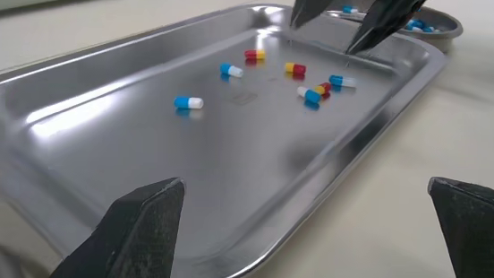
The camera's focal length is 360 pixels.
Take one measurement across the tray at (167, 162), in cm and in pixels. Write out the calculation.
Real span ≈ 22.8 cm
Endpoints: (15, 207), (422, 89)
Span in pixels = √((422 - 15)² + (207 - 89)²) = 424 px
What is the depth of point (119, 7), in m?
0.422
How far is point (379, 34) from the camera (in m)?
0.202
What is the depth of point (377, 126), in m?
0.195
